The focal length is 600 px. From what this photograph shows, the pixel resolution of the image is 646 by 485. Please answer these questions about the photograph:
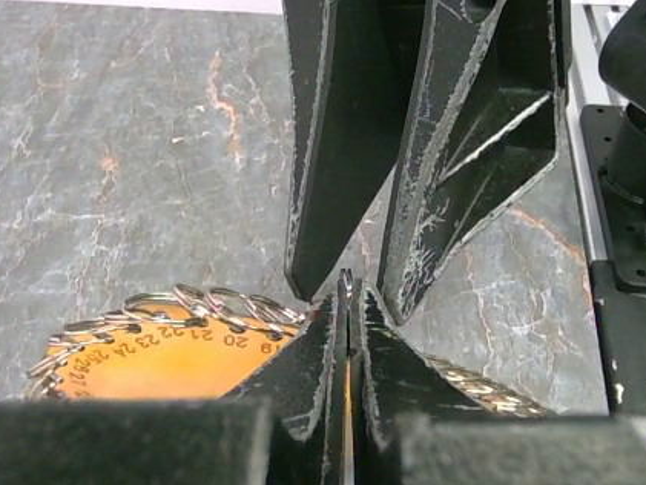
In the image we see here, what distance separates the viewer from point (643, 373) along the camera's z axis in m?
0.334

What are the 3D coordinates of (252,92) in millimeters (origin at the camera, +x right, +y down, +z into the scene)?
(-64, -137, 551)

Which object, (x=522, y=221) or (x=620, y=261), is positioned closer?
(x=620, y=261)

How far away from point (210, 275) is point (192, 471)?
0.377 metres

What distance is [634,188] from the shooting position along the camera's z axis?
405 mm

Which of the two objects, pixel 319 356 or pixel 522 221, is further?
pixel 522 221

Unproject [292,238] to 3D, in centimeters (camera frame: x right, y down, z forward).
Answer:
(-0.8, -0.1, 16.5)

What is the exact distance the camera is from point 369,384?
0.087m

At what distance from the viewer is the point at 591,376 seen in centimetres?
33.7

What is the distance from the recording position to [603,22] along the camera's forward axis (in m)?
0.614

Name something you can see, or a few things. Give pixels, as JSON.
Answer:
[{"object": "orange numbered plate", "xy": [166, 361]}]

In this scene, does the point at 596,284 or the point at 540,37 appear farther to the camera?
the point at 596,284

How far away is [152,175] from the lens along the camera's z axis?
47.7 cm

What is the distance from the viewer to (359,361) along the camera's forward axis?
98 mm

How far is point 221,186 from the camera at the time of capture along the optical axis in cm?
46.5

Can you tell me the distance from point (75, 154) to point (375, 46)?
0.386 meters

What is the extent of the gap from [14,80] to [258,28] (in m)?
0.243

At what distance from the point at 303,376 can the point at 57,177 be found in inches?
17.60
